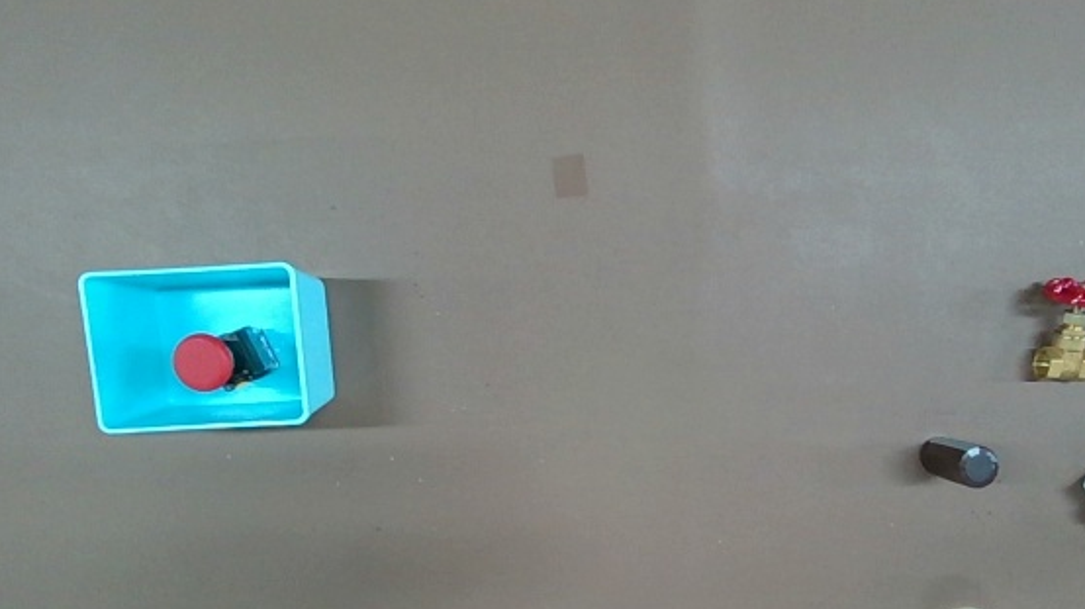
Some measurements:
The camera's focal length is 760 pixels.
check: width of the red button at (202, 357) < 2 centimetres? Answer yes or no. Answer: no
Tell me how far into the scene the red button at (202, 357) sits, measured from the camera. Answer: Approximately 498 millimetres.
